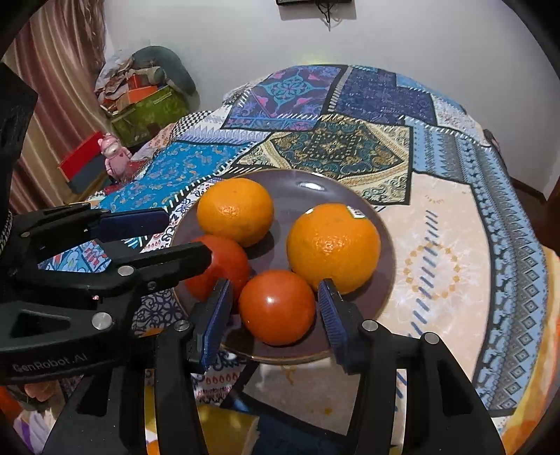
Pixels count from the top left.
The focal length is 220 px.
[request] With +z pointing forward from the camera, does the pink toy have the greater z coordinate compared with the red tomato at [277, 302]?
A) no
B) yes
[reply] B) yes
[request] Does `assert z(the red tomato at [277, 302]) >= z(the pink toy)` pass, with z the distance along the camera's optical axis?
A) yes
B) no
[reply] B) no
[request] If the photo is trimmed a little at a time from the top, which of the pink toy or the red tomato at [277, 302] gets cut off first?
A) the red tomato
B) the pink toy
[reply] B) the pink toy
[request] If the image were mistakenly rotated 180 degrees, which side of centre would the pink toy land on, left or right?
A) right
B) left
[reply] A) right
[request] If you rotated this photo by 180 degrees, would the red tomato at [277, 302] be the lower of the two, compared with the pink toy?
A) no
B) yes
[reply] A) no
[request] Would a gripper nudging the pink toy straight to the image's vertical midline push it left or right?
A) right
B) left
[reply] A) right
